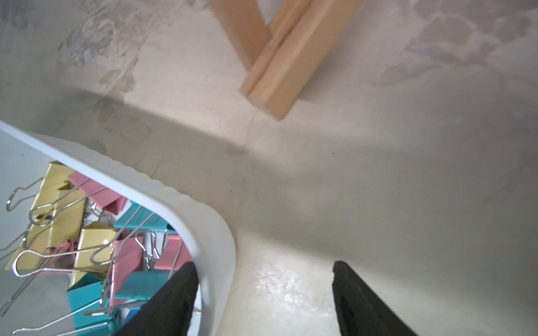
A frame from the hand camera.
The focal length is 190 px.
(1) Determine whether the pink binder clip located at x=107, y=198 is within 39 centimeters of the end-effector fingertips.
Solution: Yes.
